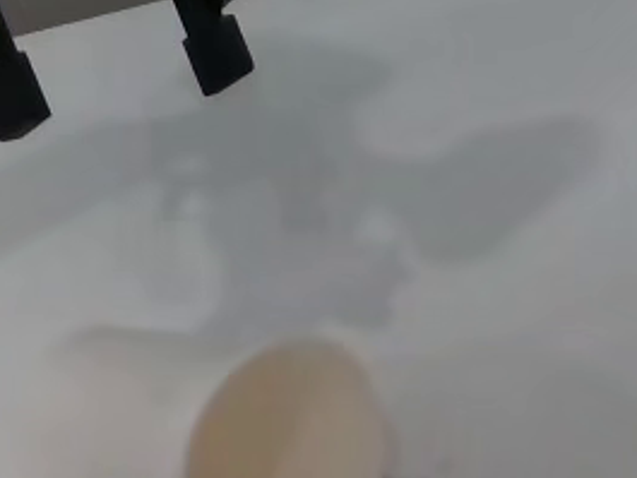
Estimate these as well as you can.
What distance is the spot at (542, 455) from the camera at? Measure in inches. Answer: Depth: 16.1 inches.
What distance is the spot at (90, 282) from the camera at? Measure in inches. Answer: Depth: 20.5 inches.
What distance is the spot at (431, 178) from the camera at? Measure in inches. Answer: Depth: 21.5 inches.
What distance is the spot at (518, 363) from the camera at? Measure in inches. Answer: Depth: 17.5 inches.
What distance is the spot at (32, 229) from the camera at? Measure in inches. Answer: Depth: 22.0 inches.
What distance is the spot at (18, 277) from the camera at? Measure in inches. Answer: Depth: 20.9 inches.
